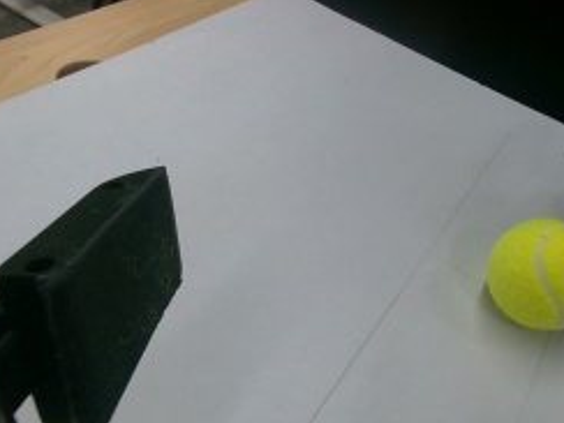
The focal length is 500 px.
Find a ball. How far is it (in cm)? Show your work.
Pixel: (542, 276)
Edges: (543, 218), (543, 329)
Span in the image = 329 - 218 = 111 px
Actual span: about 6.4 cm
Depth = focal length * actual span / span in the image = 500 * 6.4 / 111 = 28.8 cm
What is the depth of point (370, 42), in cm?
52.4
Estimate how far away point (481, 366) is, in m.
0.289
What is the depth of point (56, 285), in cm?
6.1
